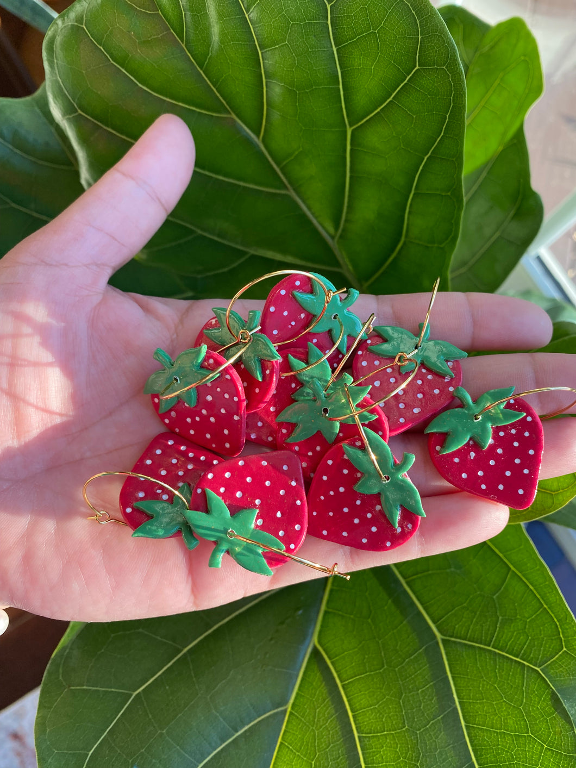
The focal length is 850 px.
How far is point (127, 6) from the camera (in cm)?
20.1
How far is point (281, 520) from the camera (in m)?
0.201
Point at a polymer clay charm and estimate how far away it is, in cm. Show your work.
Location: (319, 408)
Edges: (308, 480), (319, 351)
Size in the image = sqrt((319 - 308)^2 + (480 - 351)^2) = 129 px
True size ≈ 3.2 cm
Depth = focal length * true size / size in the image = 850 * 3.2 / 129 = 21.1 cm
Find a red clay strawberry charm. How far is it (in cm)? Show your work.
Location: (363, 498)
Edges: (314, 474), (418, 524)
Size in the image = sqrt((418 - 314)^2 + (524 - 474)^2) = 115 px
True size ≈ 2.7 cm
Depth = focal length * true size / size in the image = 850 * 2.7 / 115 = 20.0 cm
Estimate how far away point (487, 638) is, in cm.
22.5
